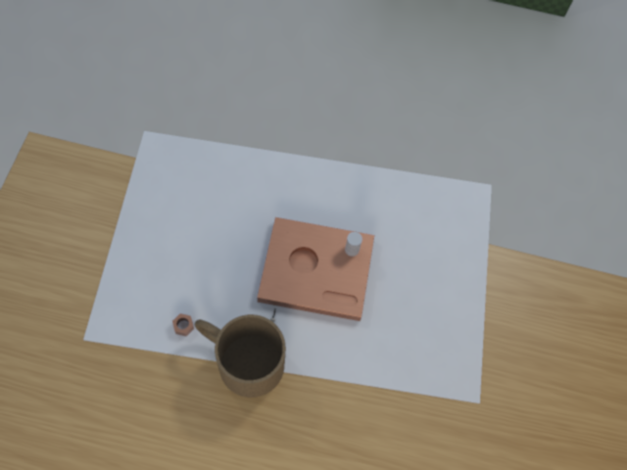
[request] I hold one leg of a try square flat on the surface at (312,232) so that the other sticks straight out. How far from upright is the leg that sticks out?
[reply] around 0 degrees
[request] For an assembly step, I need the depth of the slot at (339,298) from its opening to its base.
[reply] around 0.3 centimetres
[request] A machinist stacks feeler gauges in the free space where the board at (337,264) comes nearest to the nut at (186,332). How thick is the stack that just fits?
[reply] around 9.2 centimetres
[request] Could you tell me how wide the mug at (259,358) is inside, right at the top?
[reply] around 8.0 centimetres
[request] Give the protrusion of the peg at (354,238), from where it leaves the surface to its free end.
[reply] around 3.8 centimetres
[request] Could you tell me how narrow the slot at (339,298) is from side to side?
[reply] around 1.6 centimetres
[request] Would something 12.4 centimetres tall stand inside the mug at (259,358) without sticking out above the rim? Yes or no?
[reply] no
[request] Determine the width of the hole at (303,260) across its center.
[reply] around 4.1 centimetres
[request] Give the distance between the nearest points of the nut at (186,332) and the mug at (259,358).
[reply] around 1.8 centimetres
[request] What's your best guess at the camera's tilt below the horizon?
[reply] around 65 degrees
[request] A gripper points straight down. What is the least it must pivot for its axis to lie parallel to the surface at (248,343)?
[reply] around 90 degrees
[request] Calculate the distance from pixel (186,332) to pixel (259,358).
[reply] around 10.3 centimetres
